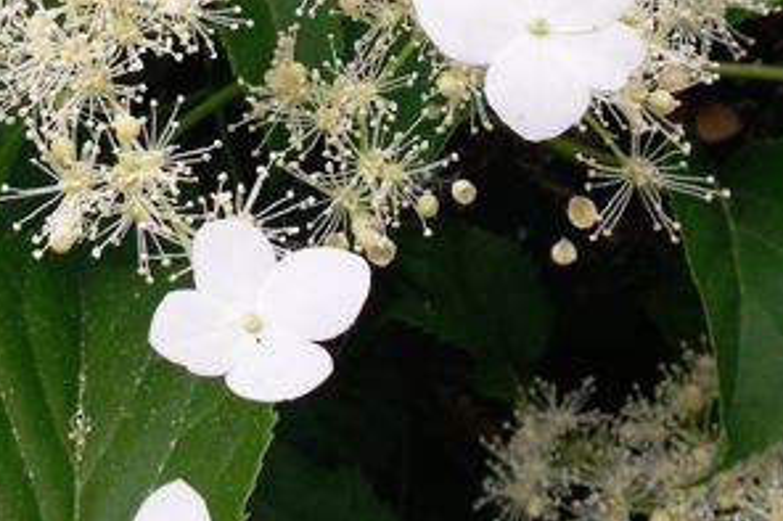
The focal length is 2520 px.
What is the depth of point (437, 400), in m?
0.484
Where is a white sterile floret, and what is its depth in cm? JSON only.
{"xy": [538, 27], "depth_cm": 33.3}
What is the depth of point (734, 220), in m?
0.398
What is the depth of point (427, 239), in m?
0.436
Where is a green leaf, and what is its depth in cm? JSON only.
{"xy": [38, 440], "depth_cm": 36.3}
